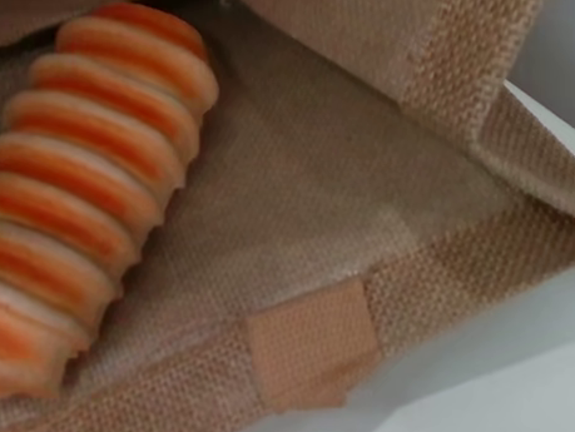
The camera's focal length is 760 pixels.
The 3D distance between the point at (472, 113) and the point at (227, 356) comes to 0.107 meters.
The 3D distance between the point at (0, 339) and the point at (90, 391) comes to 0.032 meters.
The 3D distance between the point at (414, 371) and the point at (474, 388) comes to 0.020 meters.
